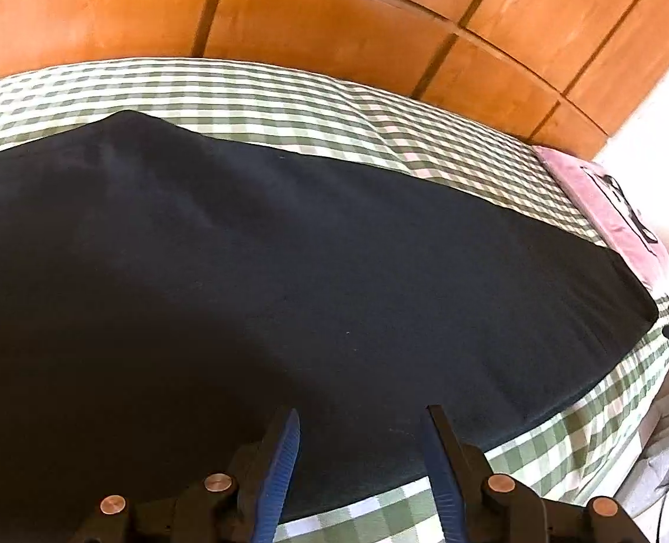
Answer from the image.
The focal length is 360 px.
Q1. Estimate the camera's range to the green-and-white checked bed at 380,542. Use cm.
A1. The camera sees the green-and-white checked bed at 380,542 at a depth of 13 centimetres.

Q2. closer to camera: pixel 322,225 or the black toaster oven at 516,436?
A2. I don't see any black toaster oven in this image.

